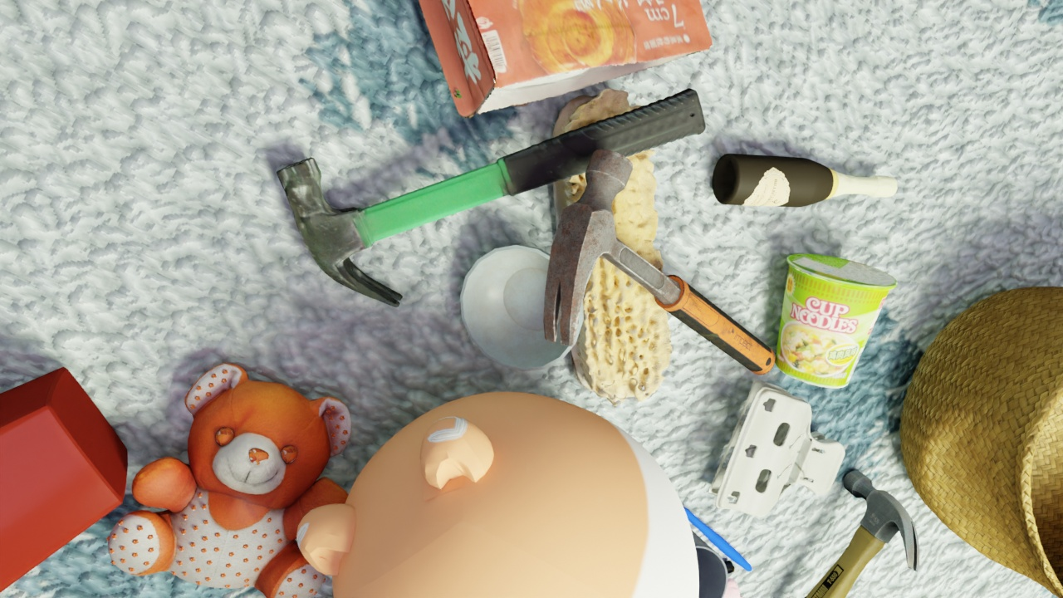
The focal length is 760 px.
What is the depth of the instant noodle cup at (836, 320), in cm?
72.3
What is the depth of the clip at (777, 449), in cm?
76.5
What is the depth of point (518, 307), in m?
0.619
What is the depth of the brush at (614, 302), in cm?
65.7
